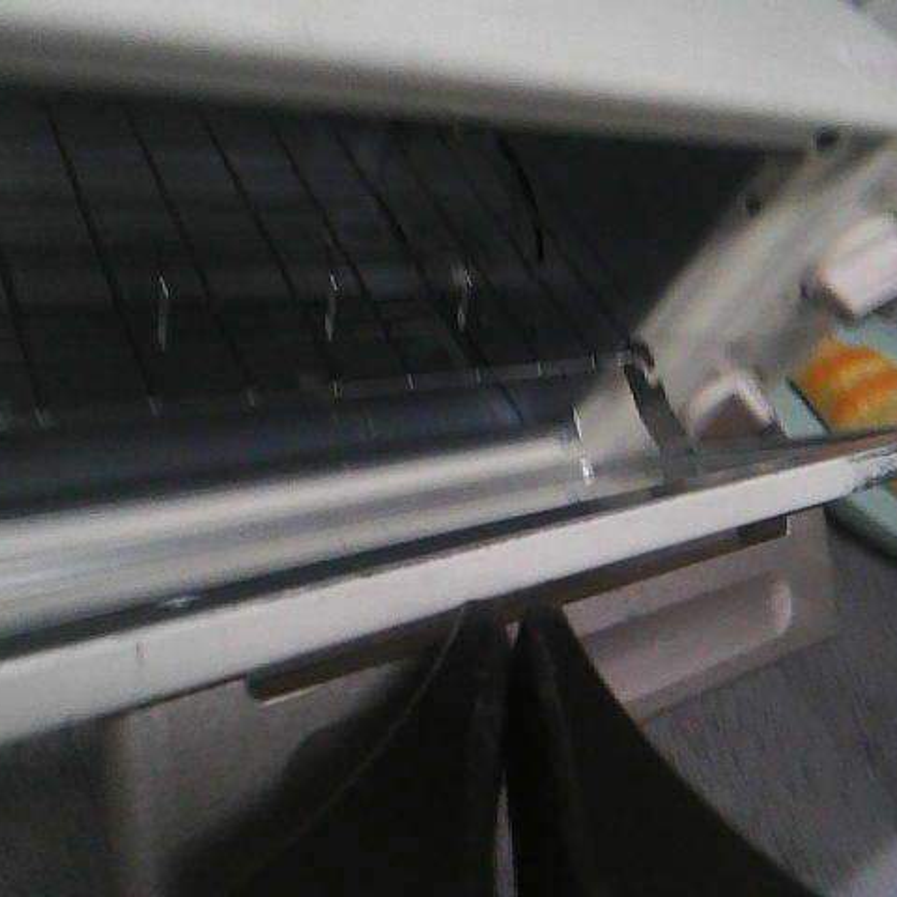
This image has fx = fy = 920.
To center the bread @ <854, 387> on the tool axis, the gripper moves 197 millimetres to the right and 95 millimetres down.
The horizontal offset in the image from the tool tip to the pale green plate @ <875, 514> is 179 millimetres to the right.
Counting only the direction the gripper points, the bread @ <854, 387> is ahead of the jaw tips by 385 millimetres.
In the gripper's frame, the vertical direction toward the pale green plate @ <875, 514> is down.
